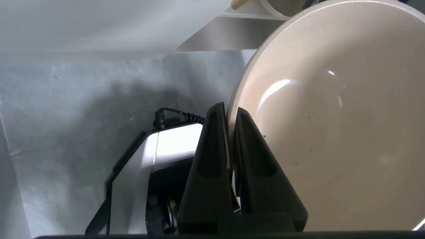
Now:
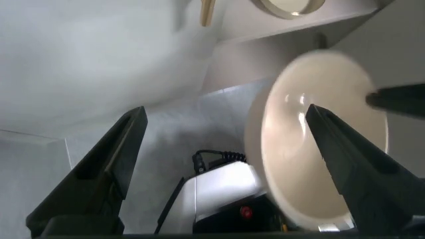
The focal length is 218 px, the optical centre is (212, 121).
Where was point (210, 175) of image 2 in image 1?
[171, 132]
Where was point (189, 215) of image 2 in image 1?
[147, 166]
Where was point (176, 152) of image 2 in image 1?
[131, 104]
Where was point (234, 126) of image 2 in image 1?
[191, 88]
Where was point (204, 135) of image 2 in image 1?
[161, 92]
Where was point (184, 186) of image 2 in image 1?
[146, 140]
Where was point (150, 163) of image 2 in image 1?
[100, 111]
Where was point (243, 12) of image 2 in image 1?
out of view
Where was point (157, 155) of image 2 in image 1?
[109, 104]
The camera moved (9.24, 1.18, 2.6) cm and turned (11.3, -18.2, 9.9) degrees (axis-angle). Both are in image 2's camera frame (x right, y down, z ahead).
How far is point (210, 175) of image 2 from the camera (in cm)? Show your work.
In image 1: (171, 132)
Lens distortion: small
Without the rotation = (171, 132) rotated by (-11.3, 18.2, -9.9) degrees = (247, 177)
Shift in x = 247 - 210 = 37 px
Pixels from centre = 247 - 212 = 35 px
Depth = (focal length * move right - pixels from centre * move ahead) / shift = (218 * 9.24 - 35 * 2.6) / 37 = (2014.32 - 91) / 37 = 1923.32 / 37 = 52.0 cm
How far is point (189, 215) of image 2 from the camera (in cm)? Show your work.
In image 1: (147, 166)
Lens distortion: small
Without the rotation = (147, 166) rotated by (-11.3, 18.2, -9.9) degrees = (229, 216)
Shift in x = 229 - 189 = 40 px
Pixels from centre = 229 - 212 = 17 px
Depth = (focal length * move right - pixels from centre * move ahead) / shift = (218 * 9.24 - 17 * 2.6) / 40 = (2014.32 - 44.2) / 40 = 1970.12 / 40 = 49.3 cm
